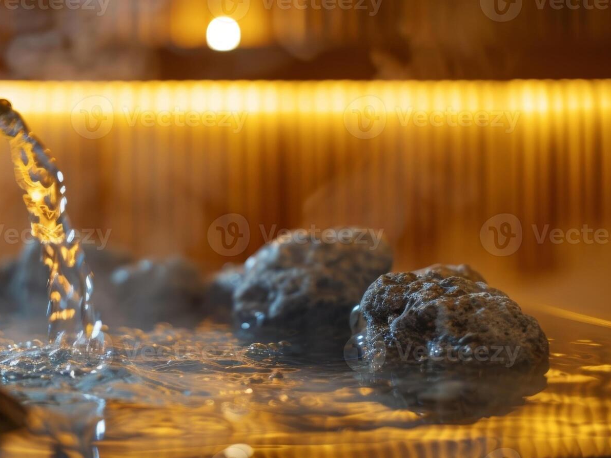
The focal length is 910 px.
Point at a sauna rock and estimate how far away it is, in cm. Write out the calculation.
Position in the image: (447, 325)
Opposite edges: (361, 310), (547, 339)
Span in the image = sqrt((547 - 361)^2 + (339 - 310)^2) = 188 px
Real span: about 8.3 cm
Distance from the camera = focal length * real span / span in the image = 910 * 8.3 / 188 = 40.2 cm
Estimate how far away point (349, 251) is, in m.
0.558
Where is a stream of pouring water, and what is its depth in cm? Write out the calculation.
Position in the image: (55, 241)
Opposite edges: (15, 112), (89, 352)
Span in the image = sqrt((89 - 15)^2 + (352 - 112)^2) = 251 px
Real span: about 14.3 cm
Distance from the camera = focal length * real span / span in the image = 910 * 14.3 / 251 = 51.8 cm
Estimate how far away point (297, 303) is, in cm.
53.7
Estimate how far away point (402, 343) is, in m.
0.403
